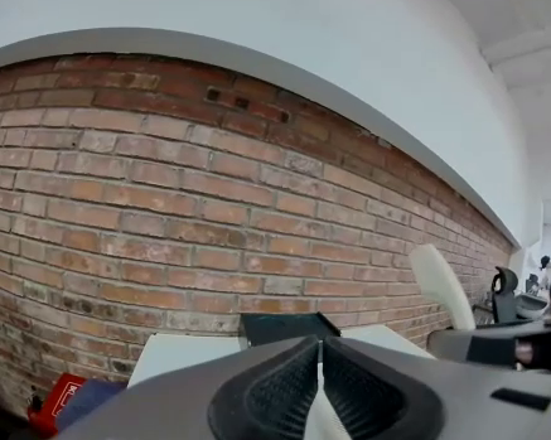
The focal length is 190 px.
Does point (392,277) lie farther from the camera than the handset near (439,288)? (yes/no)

Yes.

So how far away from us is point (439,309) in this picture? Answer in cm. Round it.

Its depth is about 75 centimetres.

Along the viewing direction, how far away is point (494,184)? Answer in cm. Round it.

69 centimetres or so.

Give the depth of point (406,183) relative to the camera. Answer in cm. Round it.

Roughly 64 centimetres.

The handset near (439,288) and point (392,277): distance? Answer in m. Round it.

Roughly 0.62 metres.

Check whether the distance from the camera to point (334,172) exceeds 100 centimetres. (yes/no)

No.

